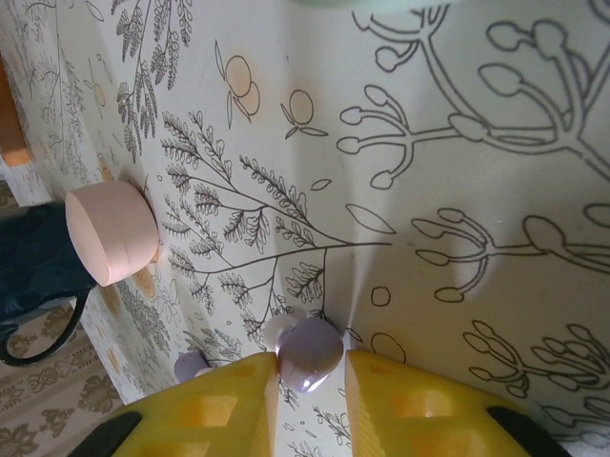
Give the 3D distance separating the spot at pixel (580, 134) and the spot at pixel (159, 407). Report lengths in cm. Estimated: 7.6 cm.
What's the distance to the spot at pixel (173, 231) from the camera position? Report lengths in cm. That's 14.8 cm.
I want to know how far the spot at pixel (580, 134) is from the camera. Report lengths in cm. The depth is 4.3 cm.
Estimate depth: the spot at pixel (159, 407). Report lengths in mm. Depth: 65 mm.
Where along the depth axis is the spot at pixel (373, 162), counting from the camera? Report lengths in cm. Looks like 6.6 cm.
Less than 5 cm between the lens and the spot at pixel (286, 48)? no
